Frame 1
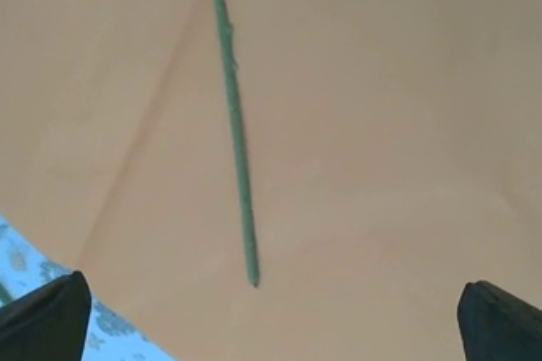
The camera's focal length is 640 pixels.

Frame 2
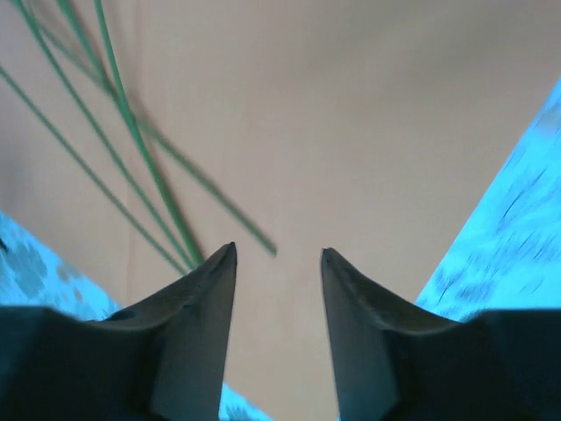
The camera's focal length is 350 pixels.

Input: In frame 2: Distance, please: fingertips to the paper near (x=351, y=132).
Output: About 0.106 metres
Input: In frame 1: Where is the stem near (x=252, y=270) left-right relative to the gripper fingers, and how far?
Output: 0.013 metres left
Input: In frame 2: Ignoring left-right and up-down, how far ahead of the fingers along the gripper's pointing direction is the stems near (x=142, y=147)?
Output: About 0.161 metres
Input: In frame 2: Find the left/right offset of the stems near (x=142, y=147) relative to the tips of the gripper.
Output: 0.126 metres left
